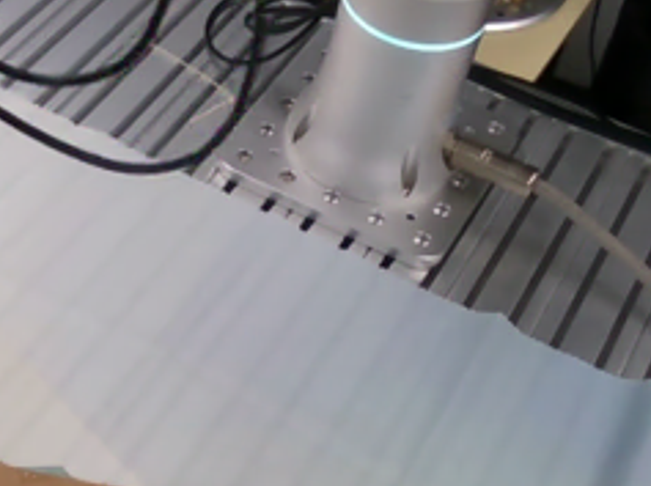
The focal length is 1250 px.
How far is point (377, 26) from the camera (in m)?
1.018
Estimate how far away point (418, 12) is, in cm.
99.3
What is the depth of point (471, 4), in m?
0.993
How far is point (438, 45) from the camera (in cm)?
101.7
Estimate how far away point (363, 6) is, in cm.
101.9
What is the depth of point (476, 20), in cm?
101.5
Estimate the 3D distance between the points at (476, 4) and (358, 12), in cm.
9.5
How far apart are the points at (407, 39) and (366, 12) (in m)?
0.041
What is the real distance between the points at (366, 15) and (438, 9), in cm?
6.1
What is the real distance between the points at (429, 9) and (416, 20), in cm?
1.4
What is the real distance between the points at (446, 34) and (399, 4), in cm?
4.8
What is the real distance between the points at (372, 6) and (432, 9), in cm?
5.1
